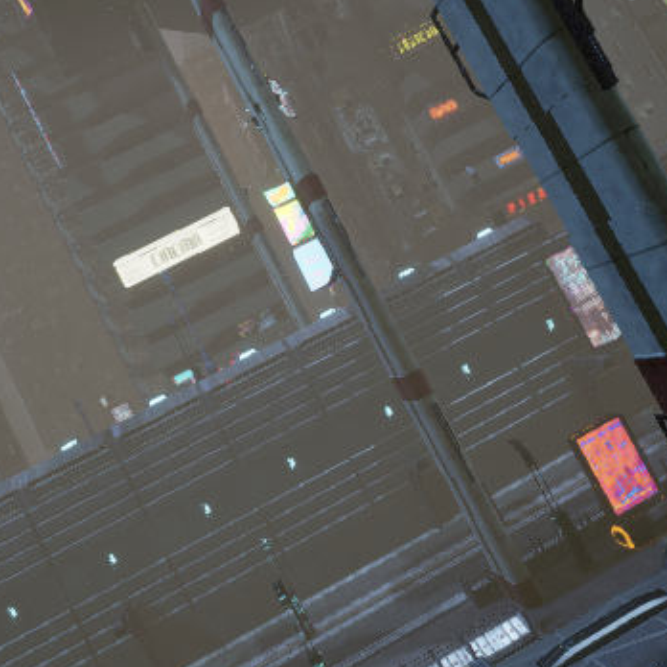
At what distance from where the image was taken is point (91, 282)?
5004 centimetres

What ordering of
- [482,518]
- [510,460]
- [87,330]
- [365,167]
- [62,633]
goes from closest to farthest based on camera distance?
[482,518] < [62,633] < [510,460] < [365,167] < [87,330]

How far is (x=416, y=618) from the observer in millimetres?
28486

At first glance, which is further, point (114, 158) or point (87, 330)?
point (87, 330)

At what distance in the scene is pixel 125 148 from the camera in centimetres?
4894

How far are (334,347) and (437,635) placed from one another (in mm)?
17504

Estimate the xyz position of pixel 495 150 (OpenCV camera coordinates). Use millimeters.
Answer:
(12762, -14933, 51839)

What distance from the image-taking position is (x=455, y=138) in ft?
167

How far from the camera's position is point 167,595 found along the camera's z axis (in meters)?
34.4

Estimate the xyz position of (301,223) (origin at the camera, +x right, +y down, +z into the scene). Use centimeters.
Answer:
(-145, -461, 2551)

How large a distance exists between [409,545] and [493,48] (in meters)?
31.2

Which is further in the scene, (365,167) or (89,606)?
(365,167)

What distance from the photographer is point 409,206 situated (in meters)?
51.2

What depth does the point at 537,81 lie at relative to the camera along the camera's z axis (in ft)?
34.3

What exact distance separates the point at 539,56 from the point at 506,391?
31143 mm

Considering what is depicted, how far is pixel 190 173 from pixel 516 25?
41.7m

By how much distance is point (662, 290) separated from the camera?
10400 millimetres

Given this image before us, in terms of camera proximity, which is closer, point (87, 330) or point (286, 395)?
point (286, 395)

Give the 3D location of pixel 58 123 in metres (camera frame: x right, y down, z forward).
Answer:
(-22.35, -17.02, 46.75)

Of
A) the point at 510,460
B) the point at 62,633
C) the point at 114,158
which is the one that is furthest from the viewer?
the point at 114,158

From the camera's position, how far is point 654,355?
37.1 ft

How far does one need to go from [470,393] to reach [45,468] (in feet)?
85.0

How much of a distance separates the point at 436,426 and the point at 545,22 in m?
17.4
